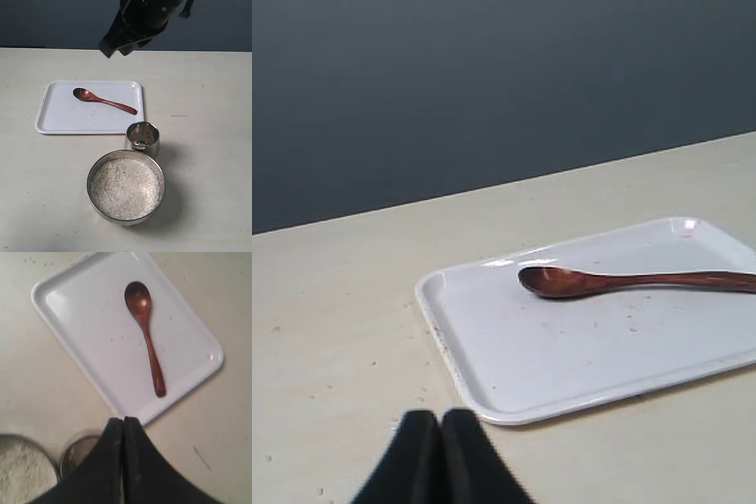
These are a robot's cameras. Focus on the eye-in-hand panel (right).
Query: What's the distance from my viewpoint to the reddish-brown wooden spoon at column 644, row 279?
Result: 511mm
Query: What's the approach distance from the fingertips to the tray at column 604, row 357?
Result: 295mm
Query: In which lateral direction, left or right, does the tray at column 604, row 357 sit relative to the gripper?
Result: right
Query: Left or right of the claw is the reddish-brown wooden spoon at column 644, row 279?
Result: right
